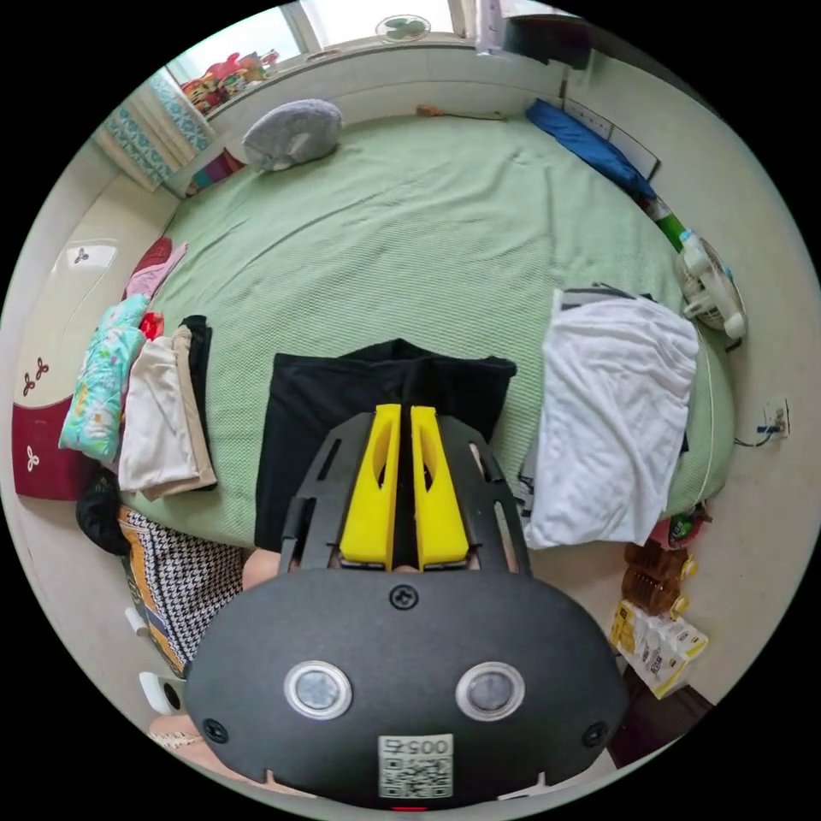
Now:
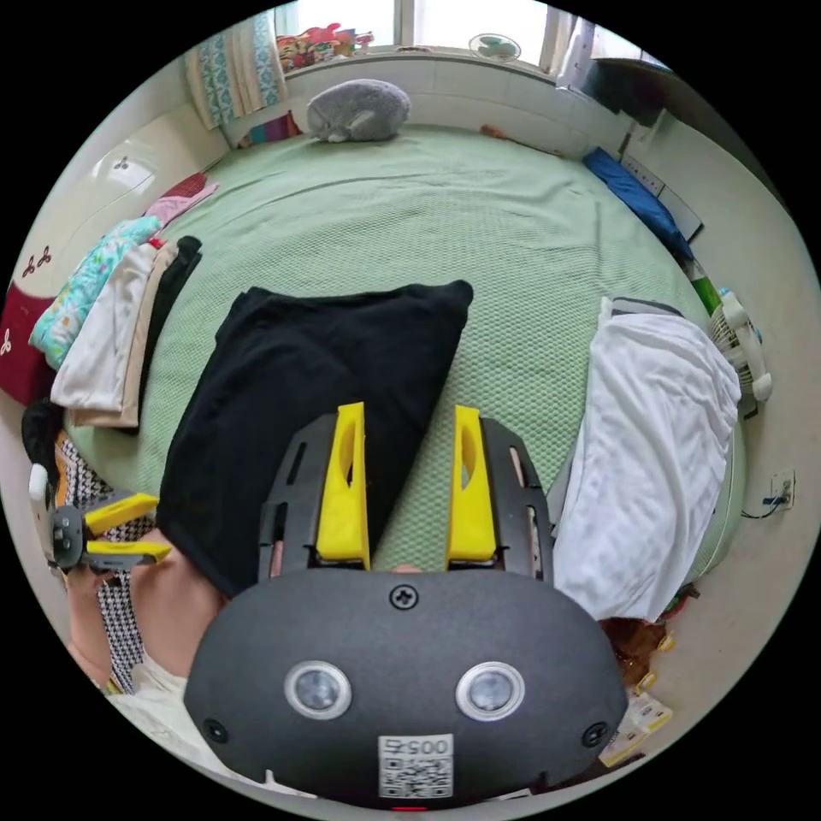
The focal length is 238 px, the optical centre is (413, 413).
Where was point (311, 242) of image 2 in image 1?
[308, 301]
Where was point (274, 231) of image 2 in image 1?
[269, 294]
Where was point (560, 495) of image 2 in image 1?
[534, 459]
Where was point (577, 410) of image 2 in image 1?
[539, 395]
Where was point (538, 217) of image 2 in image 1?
[491, 217]
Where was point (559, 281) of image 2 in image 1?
[515, 287]
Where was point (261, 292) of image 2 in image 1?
[286, 357]
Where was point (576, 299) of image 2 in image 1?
[532, 300]
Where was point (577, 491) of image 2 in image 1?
[544, 454]
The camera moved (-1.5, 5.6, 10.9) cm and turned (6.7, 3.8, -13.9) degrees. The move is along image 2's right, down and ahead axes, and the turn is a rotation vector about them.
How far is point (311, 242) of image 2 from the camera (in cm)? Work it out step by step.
Same point in image 1: (308, 301)
Lens distortion: too large to triangulate
Estimated depth ≈ 28.9 cm
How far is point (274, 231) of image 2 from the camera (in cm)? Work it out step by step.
Same point in image 1: (269, 294)
Lens distortion: too large to triangulate
Estimated depth ≈ 30.3 cm
